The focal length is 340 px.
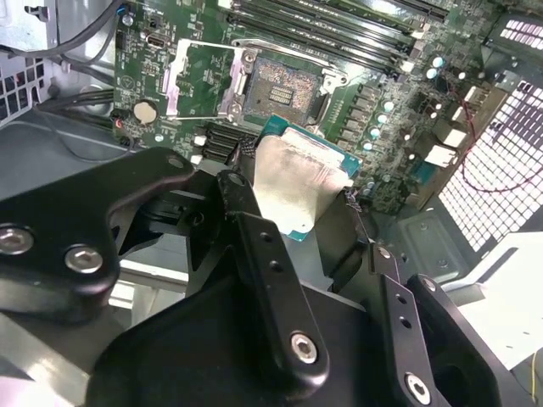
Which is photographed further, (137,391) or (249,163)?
(249,163)

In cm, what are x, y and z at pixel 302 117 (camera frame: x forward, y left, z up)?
(30.3, -2.9, 7.6)

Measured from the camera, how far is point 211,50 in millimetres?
275

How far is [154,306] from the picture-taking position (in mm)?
390

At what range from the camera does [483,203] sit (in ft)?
0.835

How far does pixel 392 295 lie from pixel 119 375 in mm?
70

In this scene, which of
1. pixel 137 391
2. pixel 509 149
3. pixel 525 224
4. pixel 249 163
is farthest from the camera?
pixel 509 149

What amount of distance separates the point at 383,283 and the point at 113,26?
28.9cm

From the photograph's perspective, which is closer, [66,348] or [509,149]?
[66,348]

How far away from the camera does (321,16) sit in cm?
25.7

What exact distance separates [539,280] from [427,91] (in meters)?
0.169

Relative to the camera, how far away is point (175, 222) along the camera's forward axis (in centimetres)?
10.4

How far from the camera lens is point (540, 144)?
0.219 m

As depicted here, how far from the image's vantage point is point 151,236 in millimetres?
99

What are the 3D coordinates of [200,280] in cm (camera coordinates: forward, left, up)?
(10.0, 2.0, -2.3)

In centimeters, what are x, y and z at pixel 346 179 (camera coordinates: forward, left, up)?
(14.6, -3.3, 1.0)

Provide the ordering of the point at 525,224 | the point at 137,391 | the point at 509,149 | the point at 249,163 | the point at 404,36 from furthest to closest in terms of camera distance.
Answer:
the point at 404,36
the point at 509,149
the point at 525,224
the point at 249,163
the point at 137,391

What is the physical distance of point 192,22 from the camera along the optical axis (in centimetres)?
26.4

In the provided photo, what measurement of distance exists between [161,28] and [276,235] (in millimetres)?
246

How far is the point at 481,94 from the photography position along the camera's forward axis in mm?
275

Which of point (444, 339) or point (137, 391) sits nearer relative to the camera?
point (137, 391)

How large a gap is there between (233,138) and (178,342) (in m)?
0.272

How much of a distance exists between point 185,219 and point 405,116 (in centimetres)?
26.1
